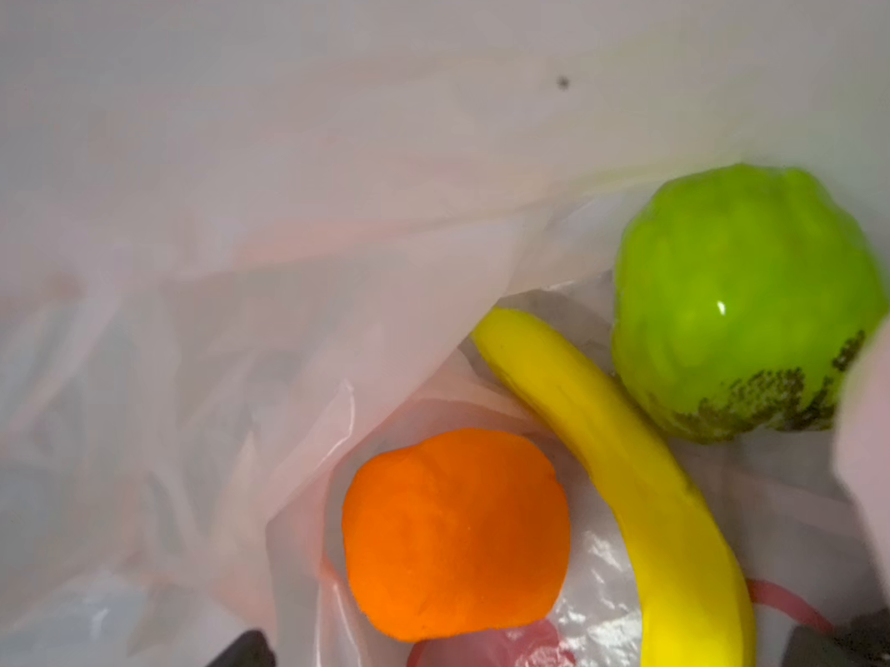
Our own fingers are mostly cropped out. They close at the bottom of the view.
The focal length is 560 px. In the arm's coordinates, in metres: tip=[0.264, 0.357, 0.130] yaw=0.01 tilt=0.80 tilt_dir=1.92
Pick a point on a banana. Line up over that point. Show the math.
Banana: pixel (659, 537)
Spot straight below the gripper: (625, 581)
Gap right in the picture ~ 0.015 m
Gap up in the picture ~ 0.015 m
Picture right, in the arm's axes = (cos(yaw), sin(yaw)) = (cos(0.01), sin(0.01)) = (1.000, 0.010)
Picture up, in the arm's axes = (-sin(yaw), cos(yaw)) = (-0.010, 1.000)
Move = gap right * picture right + gap up * picture up = 0.015 * (1.000, 0.010) + 0.015 * (-0.010, 1.000) = (0.015, 0.015) m
Target = tip + move = (0.264, 0.357) + (0.015, 0.015) = (0.279, 0.372) m
Distance to move = sqrt(0.015**2 + 0.015**2) = 0.021 m
Lined up already (within 0.02 m)? 0.021 >= 0.02, so no
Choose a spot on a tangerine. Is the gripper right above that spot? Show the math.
Tangerine: pixel (455, 537)
Spot straight below the gripper: (625, 581)
Gap right in the picture ~ -0.037 m
Gap up in the picture ~ 0.016 m
Picture right, in the arm's axes = (cos(yaw), sin(yaw)) = (cos(0.01), sin(0.01)) = (1.000, 0.010)
Picture up, in the arm's axes = (-sin(yaw), cos(yaw)) = (-0.010, 1.000)
Move = gap right * picture right + gap up * picture up = -0.037 * (1.000, 0.010) + 0.016 * (-0.010, 1.000) = (-0.037, 0.016) m
Target = tip + move = (0.264, 0.357) + (-0.037, 0.016) = (0.227, 0.373) m
Distance to move = sqrt((-0.037)**2 + 0.016**2) = 0.040 m
Lined up (within 0.02 m)? 0.040 >= 0.02, so no
